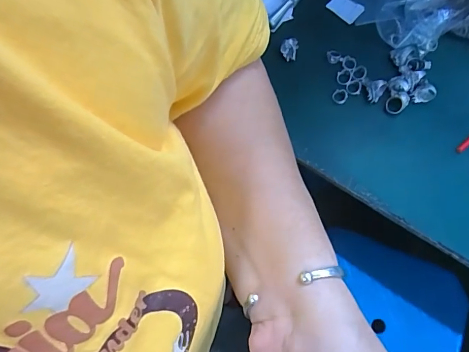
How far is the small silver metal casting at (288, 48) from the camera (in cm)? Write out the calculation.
Opposite edges: (289, 38), (289, 62)
True size: about 3.8 cm
Size in pixels = 62 - 38 = 24 px
Focal length: about 390 px
Depth = focal length * true size / size in pixels = 390 * 3.8 / 24 = 61.8 cm
